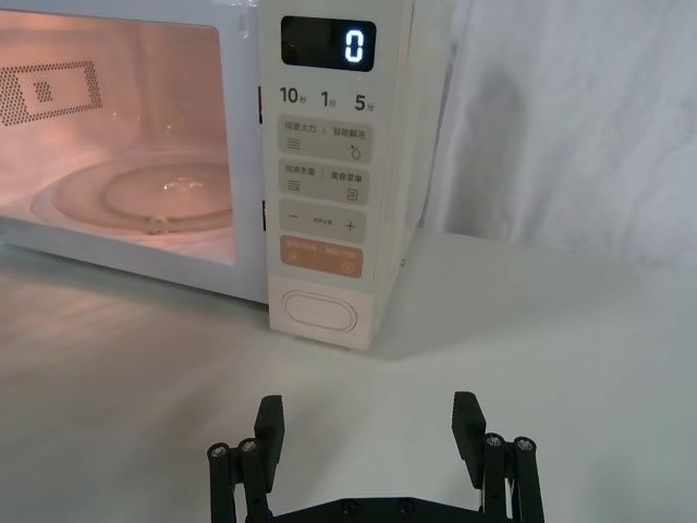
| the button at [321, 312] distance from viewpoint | 0.32 m. |
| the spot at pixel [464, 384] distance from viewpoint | 0.32 m. |
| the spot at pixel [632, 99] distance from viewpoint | 0.49 m. |
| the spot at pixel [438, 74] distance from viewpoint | 0.39 m. |
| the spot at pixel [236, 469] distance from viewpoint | 0.15 m. |
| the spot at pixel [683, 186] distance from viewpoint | 0.52 m. |
